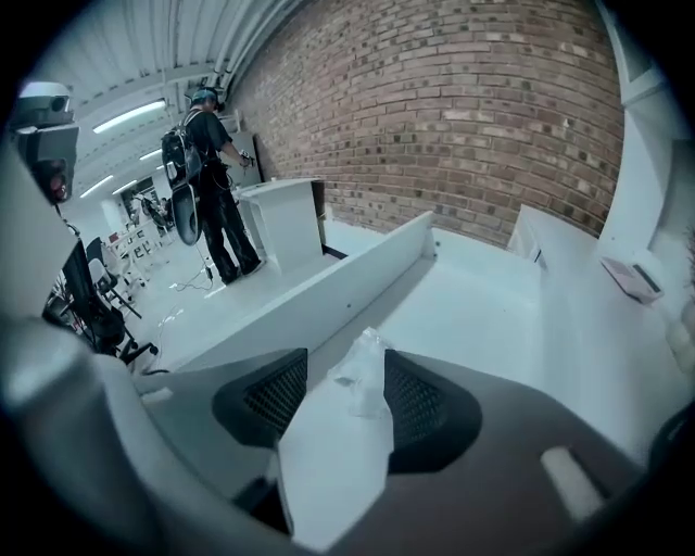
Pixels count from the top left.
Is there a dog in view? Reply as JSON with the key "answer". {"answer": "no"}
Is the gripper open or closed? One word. Open
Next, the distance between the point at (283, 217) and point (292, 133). 35.8in
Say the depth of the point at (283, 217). 47.9in
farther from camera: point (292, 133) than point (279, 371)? yes
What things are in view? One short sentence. A person wearing a backpack, a brick wall, white furniture, office chairs, ceiling lights, a clear crumpled plastic-like item and gripper jaws are in view.
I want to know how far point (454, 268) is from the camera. 13.9in
